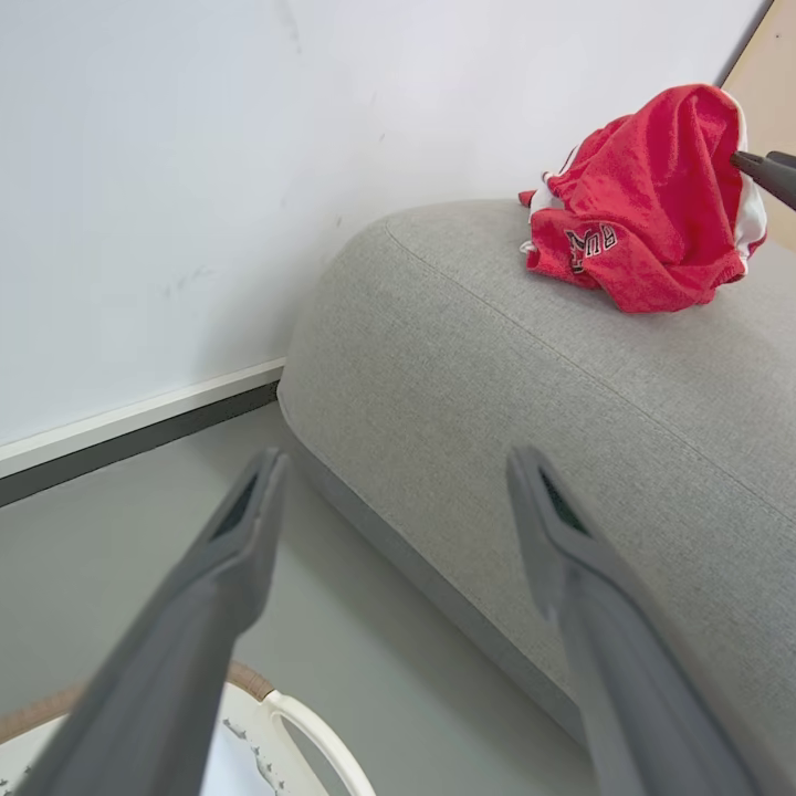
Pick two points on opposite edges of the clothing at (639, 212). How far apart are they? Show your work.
Actual span ≈ 15.2 cm
Endpoints: (618, 118), (662, 310)
Span in pixels = √((662 - 618)² + (310 - 118)²) = 197 px
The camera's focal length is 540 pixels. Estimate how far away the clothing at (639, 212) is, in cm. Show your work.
Distance from the camera = focal length · actual span / span in pixels = 540 · 15.2 / 197 = 41.7 cm
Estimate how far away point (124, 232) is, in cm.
43.5
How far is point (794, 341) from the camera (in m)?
0.47
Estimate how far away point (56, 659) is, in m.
0.43
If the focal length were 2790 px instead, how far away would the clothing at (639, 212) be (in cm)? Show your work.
Distance from the camera = focal length · actual span / span in pixels = 2790 · 15.2 / 197 = 215.3 cm
